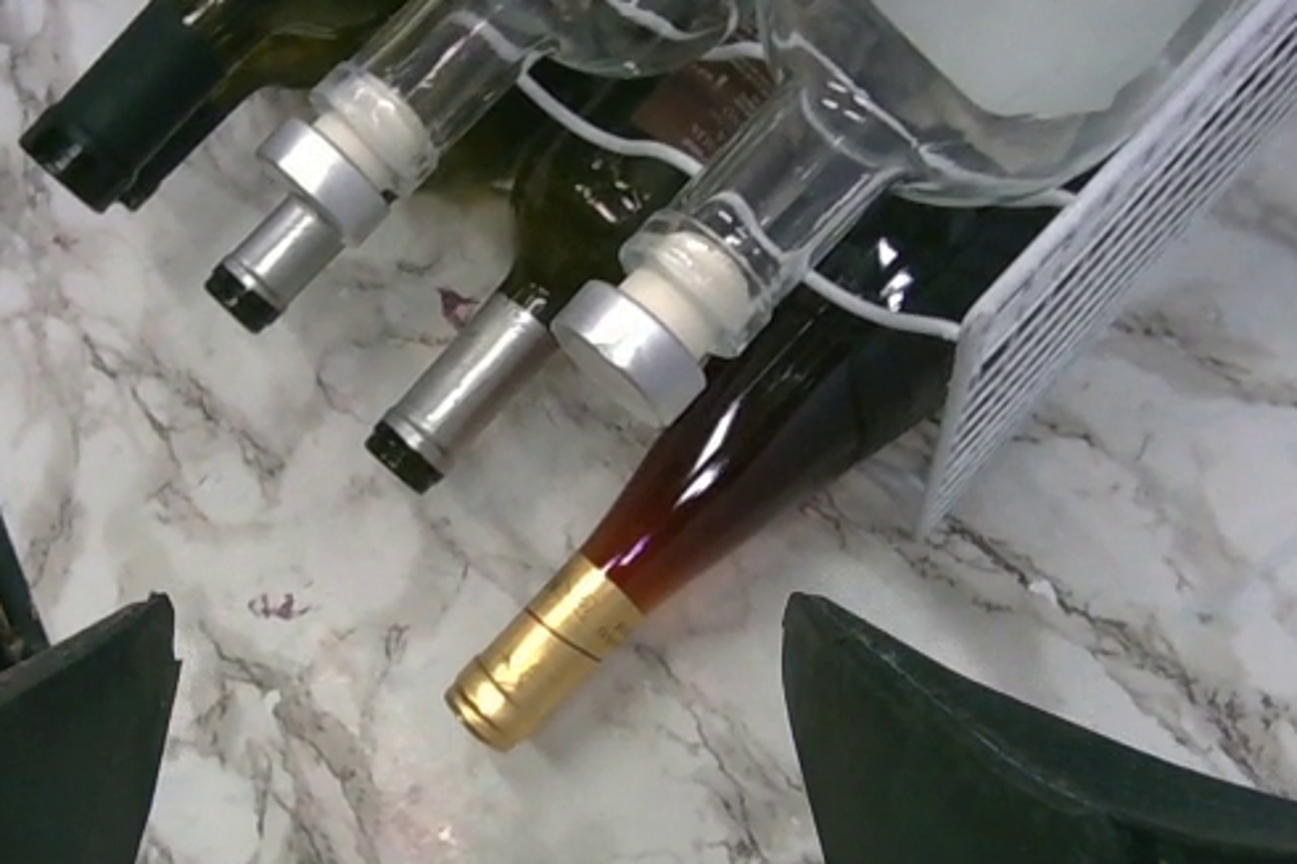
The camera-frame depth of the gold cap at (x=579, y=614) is 31.1 cm.
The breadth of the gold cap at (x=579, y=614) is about 2.8 cm.
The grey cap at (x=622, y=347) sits 20.5 cm from the camera.
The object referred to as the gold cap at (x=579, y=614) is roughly 6.1 cm long.
